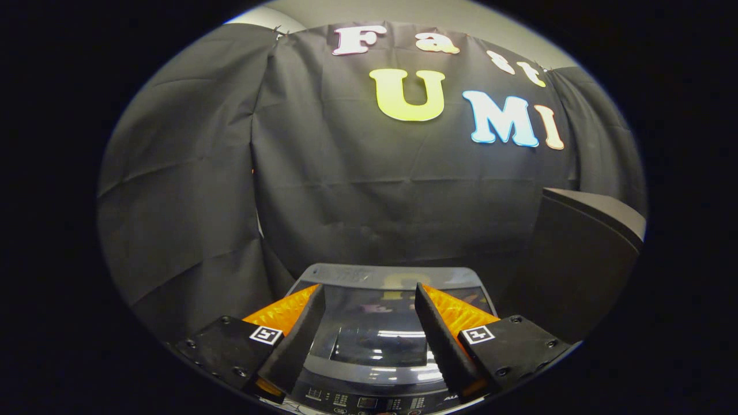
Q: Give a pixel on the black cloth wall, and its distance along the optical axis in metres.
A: (346, 190), 0.671m
